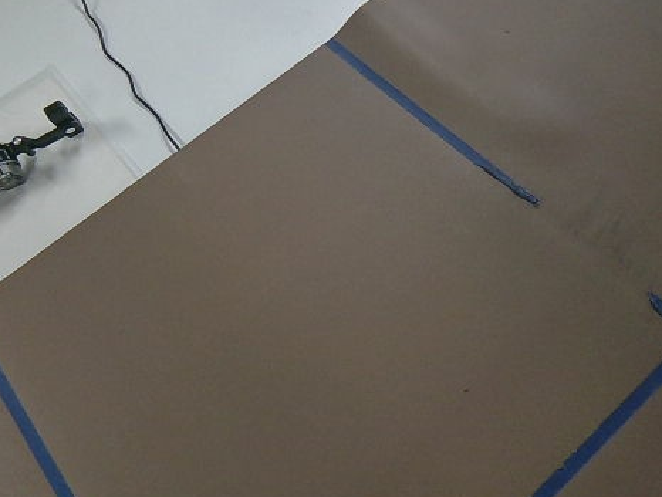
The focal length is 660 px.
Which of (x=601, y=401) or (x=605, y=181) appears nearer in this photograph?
(x=601, y=401)

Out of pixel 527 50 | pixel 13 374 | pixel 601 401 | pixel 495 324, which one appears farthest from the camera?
pixel 527 50

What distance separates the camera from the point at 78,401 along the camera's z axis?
0.503m

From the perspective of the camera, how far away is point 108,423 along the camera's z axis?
1.613ft

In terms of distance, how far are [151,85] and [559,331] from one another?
1.766 feet

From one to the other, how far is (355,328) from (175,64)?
44.7 centimetres

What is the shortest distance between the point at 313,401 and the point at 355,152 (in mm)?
214

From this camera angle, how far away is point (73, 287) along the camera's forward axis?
0.545m

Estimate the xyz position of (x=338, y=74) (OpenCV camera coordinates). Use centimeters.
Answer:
(0.7, -16.1, 60.7)

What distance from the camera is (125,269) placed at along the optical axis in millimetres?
547

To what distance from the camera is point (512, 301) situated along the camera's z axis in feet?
1.611

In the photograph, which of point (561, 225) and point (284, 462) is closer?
point (284, 462)

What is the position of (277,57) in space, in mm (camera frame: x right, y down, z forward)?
(-62, -224, 767)

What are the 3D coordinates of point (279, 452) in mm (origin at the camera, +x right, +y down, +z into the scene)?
(-36, 142, 467)

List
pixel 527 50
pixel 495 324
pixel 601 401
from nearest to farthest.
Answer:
pixel 601 401
pixel 495 324
pixel 527 50

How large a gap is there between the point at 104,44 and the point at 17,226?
25.7 centimetres

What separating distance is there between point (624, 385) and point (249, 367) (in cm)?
26.5

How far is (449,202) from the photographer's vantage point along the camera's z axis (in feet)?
1.752

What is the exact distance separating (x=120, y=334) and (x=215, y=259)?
9.4 centimetres

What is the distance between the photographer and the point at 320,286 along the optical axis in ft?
1.697

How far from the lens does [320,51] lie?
0.622 m

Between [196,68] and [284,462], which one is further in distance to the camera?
[196,68]

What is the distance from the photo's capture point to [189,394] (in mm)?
493
